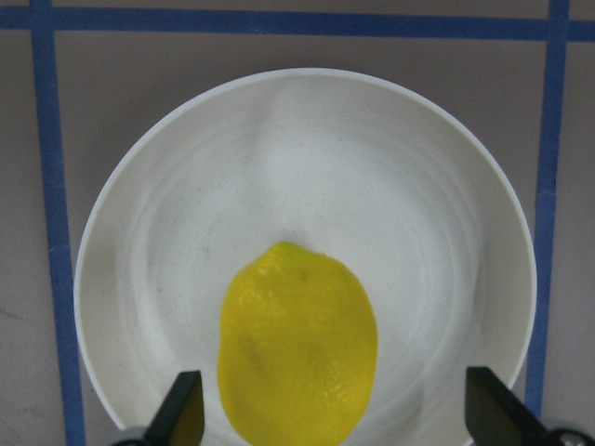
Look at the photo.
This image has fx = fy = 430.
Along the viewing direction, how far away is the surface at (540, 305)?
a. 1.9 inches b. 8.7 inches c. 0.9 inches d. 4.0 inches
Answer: b
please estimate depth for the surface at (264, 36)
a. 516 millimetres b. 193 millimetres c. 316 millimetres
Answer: b
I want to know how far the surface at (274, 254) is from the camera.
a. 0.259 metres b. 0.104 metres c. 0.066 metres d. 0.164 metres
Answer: d
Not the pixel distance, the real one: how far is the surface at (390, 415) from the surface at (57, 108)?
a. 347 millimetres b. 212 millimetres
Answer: b
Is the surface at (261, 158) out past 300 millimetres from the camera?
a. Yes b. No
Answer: b
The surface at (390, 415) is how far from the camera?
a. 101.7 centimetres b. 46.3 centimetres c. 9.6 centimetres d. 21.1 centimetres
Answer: d
